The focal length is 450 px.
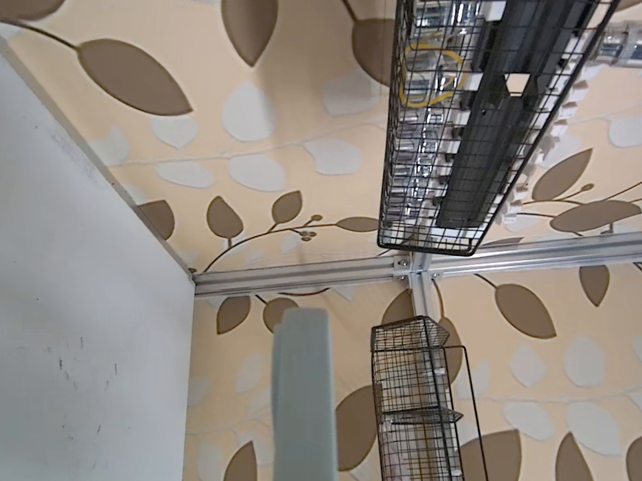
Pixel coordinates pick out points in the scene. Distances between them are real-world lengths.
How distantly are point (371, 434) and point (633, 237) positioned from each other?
556 millimetres

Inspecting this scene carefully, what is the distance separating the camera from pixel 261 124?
529 millimetres

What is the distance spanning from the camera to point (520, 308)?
30.98 inches

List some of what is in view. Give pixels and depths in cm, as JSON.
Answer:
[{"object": "pale phone case", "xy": [303, 412], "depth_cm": 7.9}]

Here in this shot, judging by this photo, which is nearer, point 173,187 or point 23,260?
point 23,260

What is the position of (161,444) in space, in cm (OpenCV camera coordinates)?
(-22.1, 26.5, 58.3)

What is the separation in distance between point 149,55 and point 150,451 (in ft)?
1.458

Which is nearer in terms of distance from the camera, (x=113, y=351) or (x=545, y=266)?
(x=113, y=351)

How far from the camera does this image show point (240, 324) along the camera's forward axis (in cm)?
82.5

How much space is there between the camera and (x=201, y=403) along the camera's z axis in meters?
0.759

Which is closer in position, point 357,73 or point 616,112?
point 357,73

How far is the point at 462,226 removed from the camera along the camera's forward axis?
1.297ft

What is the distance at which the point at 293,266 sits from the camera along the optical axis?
83.3 centimetres

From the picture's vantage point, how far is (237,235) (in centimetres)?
72.7

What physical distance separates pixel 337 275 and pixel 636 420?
1.701 feet

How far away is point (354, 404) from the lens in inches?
29.10

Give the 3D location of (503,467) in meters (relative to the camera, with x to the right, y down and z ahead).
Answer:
(0.280, 0.329, 0.671)

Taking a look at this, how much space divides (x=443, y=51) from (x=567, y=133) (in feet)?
1.307
